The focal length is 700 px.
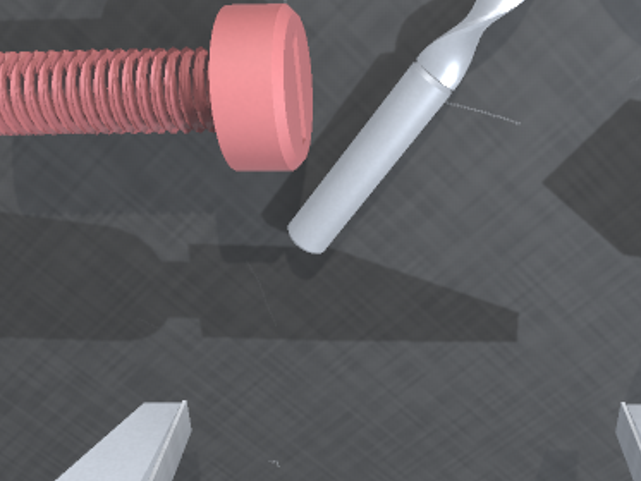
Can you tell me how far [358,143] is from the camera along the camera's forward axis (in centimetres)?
14.2

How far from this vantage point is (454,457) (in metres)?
0.187

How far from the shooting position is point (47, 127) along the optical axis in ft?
0.453

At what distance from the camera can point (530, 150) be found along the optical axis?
5.72 inches

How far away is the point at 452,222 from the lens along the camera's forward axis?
15.6 centimetres

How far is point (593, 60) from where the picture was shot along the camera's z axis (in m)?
0.135

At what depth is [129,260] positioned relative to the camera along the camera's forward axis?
172mm

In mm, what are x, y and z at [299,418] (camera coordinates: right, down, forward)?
(-5, 46, 187)

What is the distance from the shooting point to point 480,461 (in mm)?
186

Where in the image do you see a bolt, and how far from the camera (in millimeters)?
(165, 90), 128 millimeters
